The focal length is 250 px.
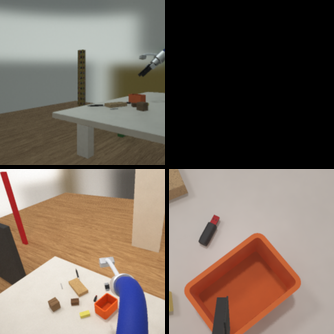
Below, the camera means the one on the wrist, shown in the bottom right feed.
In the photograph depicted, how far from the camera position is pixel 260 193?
33.5cm

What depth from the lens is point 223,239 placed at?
12.46 inches

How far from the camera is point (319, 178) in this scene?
1.126ft

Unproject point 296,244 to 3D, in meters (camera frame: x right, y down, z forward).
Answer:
(0.057, -0.009, 0.317)

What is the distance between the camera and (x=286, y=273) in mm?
261

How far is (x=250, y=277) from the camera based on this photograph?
0.988 feet

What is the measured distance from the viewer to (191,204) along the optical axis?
0.329 m

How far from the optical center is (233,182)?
339mm

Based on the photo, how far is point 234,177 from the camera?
34.1cm

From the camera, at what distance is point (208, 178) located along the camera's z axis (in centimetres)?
34.0

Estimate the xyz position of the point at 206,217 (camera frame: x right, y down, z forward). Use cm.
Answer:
(-5.8, -4.4, 32.4)
